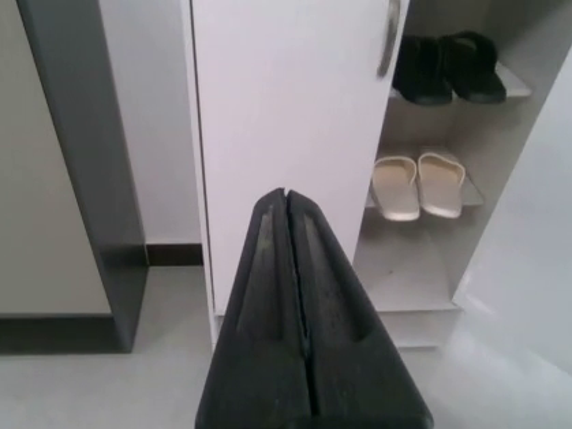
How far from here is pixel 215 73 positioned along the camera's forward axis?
528mm

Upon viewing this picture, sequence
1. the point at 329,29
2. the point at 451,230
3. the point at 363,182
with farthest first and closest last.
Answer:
the point at 451,230 → the point at 363,182 → the point at 329,29

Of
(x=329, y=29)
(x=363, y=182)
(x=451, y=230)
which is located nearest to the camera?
(x=329, y=29)

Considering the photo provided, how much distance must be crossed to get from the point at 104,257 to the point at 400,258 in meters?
0.588

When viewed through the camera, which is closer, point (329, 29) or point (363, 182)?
point (329, 29)

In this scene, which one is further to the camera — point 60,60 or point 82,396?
point 82,396

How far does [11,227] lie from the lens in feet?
2.125

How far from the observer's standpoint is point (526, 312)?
0.786 meters

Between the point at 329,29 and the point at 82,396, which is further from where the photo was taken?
the point at 82,396

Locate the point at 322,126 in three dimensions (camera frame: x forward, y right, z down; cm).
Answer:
(59.0, 4.6, -11.3)

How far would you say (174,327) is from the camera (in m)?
0.953

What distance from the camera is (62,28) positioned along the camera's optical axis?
549 millimetres

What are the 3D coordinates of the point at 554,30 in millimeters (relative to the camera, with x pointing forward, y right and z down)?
(613, 344, -236)

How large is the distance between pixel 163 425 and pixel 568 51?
851mm

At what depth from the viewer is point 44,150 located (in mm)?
569

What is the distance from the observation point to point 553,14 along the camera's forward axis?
2.026 feet

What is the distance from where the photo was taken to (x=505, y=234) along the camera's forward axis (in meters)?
0.743

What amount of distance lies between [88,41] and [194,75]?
24.1 cm

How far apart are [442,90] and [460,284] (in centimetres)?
37.3

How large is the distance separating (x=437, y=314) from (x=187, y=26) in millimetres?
735

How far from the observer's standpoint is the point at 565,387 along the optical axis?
94.5 centimetres

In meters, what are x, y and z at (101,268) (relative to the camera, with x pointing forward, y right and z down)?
(0.719, -0.305, 0.089)

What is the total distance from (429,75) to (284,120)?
0.240 m
